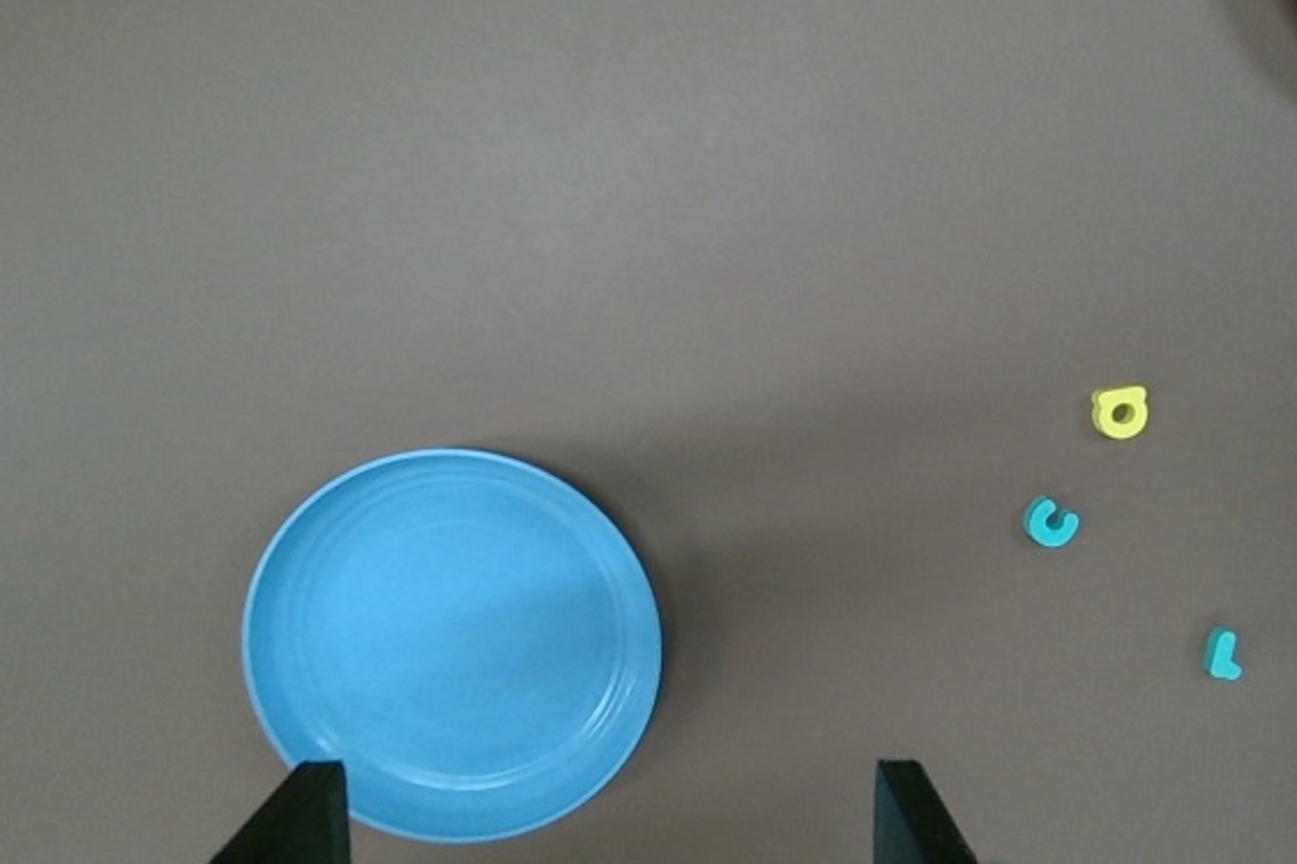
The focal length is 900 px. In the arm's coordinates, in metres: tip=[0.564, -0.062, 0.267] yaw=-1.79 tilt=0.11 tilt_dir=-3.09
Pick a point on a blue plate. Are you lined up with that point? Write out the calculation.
Blue plate: at (454, 639)
Going straight down, the gripper lands at: (632, 461)
Offset right in the image ≈ -0.091 m
Offset up in the image ≈ -0.086 m
Image right, in the arm's axes = (cos(yaw), sin(yaw)) = (cos(-1.79), sin(-1.79)) = (-0.217, -0.976)
Image up, in the arm's axes = (-sin(yaw), cos(yaw)) = (0.976, -0.217)
Move = offset right × image right + offset up × image up = -0.091 × (-0.217, -0.976) + (-0.086) × (0.976, -0.217) = (-0.064, 0.107) m
New position = tip + move = (0.564, -0.062) + (-0.064, 0.107) = (0.500, 0.045) m
Distance to move = √((-0.064)² + 0.107²) = 0.125 m
Lined up (within 0.02 m)? 0.125 ≥ 0.02, so no
